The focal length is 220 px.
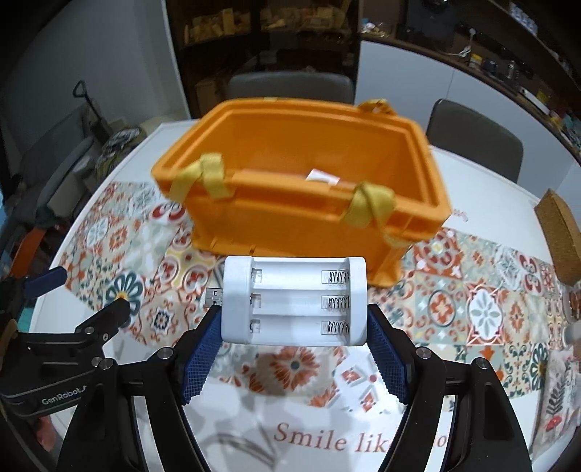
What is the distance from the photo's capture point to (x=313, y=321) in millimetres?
107

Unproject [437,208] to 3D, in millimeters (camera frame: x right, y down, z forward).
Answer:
(116, -34, 153)

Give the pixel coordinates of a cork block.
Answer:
(559, 236)

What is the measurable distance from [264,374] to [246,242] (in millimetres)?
162

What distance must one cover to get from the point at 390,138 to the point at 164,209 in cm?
39.1

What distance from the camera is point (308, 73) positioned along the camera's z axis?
1.572 feet

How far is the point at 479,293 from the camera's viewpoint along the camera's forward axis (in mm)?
256

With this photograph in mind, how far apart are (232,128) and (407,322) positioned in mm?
372

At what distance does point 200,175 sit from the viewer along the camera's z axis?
17.5cm

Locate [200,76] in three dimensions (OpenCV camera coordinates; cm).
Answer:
(-50.9, -94.7, 86.7)

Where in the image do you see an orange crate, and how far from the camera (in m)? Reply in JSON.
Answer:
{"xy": [305, 225], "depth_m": 0.213}

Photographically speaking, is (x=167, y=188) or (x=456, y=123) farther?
(x=456, y=123)

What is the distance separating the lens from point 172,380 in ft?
0.206

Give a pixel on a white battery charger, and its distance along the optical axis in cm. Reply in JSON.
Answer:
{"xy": [294, 301], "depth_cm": 10.9}

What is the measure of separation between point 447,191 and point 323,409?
17.54 inches

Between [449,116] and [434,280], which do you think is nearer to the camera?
[434,280]

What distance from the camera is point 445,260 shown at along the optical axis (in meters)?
0.289

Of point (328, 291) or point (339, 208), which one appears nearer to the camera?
point (328, 291)

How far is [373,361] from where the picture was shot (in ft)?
0.731

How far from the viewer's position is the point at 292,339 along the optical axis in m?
0.105
